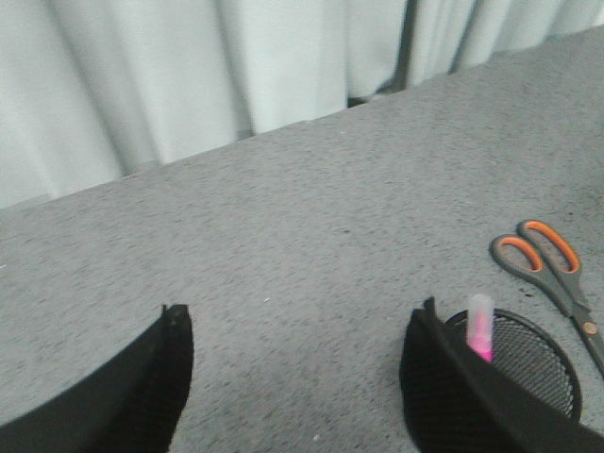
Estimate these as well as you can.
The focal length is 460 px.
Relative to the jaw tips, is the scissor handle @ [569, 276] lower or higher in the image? Higher
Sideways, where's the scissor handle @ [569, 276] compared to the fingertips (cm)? Right: 25.4 centimetres
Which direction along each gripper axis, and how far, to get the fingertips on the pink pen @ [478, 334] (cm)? Right: 11.5 centimetres / down: 10.8 centimetres / forward: 15.2 centimetres
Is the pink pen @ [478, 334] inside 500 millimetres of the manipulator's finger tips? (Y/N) Y
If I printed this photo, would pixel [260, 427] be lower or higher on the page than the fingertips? Lower
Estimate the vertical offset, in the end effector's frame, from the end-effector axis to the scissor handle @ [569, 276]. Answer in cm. Down: 14.2 centimetres
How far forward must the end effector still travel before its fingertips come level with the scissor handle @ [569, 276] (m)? 0.289 metres
